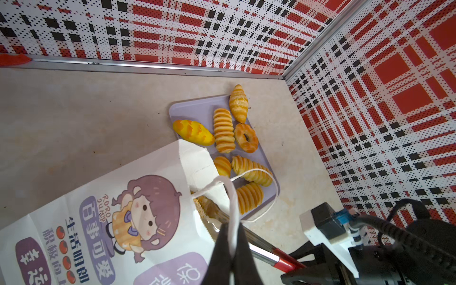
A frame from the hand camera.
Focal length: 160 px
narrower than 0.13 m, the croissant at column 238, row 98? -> Yep
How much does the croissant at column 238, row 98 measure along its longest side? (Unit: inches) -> 5 in
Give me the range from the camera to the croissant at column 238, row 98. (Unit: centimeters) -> 56 cm
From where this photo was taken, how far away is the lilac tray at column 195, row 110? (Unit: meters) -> 0.52 m
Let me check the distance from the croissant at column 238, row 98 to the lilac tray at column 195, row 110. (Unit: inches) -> 6 in
